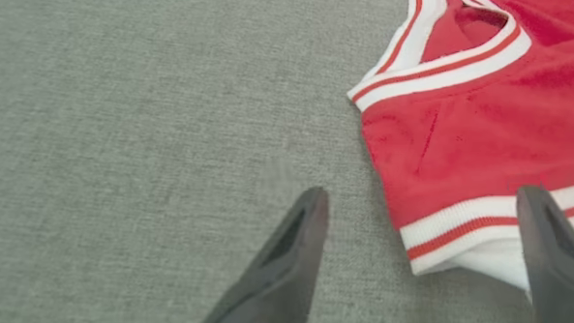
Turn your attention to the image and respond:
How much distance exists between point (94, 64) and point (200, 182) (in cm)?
7.6

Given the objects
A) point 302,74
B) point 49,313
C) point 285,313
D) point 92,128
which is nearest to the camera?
point 285,313

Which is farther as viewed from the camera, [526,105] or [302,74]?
[302,74]

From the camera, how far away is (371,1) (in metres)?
0.265

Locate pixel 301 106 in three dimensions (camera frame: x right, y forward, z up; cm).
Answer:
(0.6, 19.8, 2.2)

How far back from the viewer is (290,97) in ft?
0.661

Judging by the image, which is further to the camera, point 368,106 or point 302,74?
point 302,74

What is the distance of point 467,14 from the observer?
24.2 cm

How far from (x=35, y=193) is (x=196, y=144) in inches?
2.01

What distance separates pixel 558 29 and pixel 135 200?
222 millimetres

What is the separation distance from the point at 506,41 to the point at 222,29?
132 mm

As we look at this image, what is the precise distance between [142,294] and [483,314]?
0.105m

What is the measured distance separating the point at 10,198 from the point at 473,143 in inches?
6.06

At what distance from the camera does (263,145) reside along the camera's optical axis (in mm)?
184

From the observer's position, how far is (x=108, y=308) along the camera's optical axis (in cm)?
14.6

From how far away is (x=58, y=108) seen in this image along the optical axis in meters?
0.195

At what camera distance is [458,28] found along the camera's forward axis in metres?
0.224

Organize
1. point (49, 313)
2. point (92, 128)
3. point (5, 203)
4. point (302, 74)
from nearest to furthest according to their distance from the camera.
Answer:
point (49, 313) < point (5, 203) < point (92, 128) < point (302, 74)

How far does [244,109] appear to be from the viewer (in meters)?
0.196

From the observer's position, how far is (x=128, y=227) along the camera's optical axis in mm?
162

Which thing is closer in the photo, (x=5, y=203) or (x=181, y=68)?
(x=5, y=203)

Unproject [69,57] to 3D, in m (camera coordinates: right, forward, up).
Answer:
(-0.084, 0.214, 0.041)

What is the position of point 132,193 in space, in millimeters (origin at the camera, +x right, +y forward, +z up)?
(-49, 170, -11)
